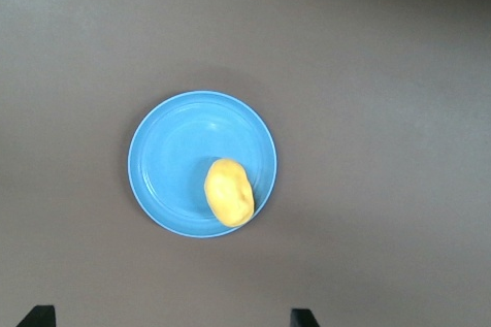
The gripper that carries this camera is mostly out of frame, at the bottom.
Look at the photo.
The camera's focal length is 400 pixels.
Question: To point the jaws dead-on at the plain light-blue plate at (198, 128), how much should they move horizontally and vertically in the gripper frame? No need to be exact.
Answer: 1 cm to the right, then 7 cm up.

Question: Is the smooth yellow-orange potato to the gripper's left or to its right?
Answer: Right.

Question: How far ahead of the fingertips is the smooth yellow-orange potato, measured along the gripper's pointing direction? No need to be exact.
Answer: 34 cm.

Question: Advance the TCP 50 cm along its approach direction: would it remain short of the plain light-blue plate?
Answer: No.

